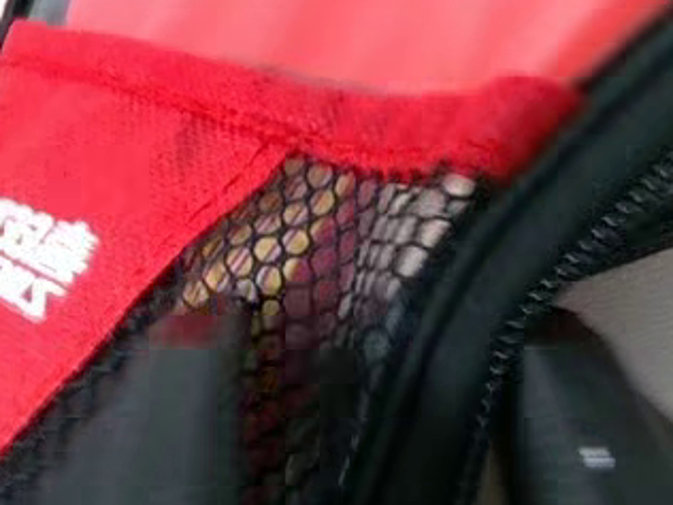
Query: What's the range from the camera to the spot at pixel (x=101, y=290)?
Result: 109 millimetres.
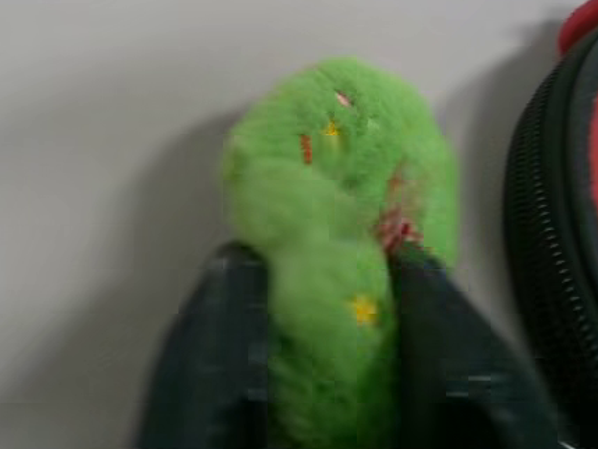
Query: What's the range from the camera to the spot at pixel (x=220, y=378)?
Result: 62 millimetres.
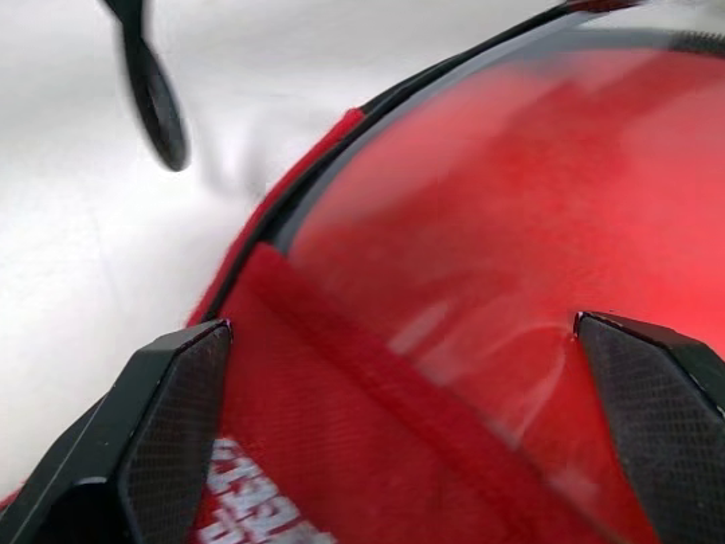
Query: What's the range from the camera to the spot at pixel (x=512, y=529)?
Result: 83 millimetres.
